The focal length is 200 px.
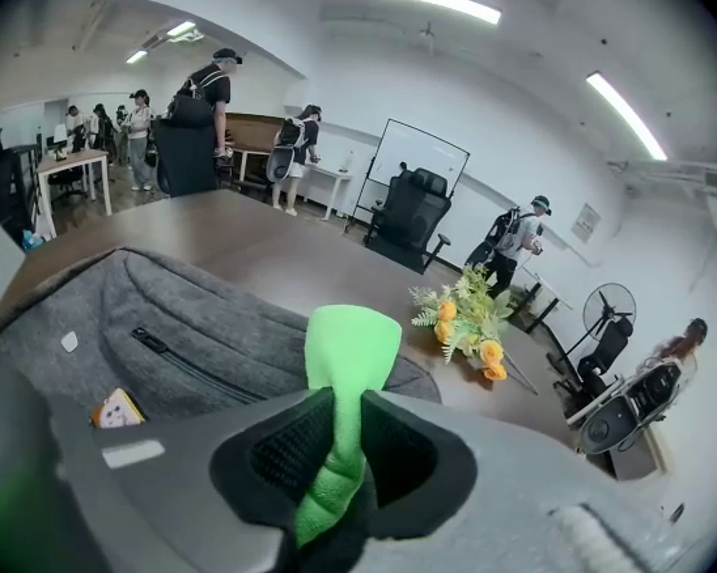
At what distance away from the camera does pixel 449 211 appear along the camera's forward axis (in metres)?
2.844

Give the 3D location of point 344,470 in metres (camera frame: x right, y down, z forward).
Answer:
(-0.007, 0.107, 0.089)

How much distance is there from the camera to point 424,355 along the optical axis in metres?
0.305

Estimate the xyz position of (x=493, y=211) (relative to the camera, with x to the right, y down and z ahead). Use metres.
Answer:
(2.073, -1.158, 2.623)

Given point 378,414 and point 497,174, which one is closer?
point 378,414

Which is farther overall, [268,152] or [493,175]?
[268,152]

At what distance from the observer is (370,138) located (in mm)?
2680

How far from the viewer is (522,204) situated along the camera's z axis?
2.401 meters

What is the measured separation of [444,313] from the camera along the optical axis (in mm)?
322

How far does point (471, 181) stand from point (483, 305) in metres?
3.057

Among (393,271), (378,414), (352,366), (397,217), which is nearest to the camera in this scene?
(378,414)

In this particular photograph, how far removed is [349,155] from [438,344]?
3374mm

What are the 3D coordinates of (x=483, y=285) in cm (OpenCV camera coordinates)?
(25.4, -0.3, 36.7)

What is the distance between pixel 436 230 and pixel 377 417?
3.344 m

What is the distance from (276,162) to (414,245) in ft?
6.148

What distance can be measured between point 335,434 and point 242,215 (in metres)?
0.576

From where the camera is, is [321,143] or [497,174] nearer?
[497,174]

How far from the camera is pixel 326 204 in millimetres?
3420

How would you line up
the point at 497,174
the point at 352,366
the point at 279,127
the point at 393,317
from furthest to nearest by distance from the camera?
the point at 279,127
the point at 497,174
the point at 393,317
the point at 352,366

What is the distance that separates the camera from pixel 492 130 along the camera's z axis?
207.8 centimetres

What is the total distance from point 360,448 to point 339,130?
12.202 feet

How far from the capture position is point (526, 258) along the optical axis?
8.867 feet

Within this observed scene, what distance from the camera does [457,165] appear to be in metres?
2.297
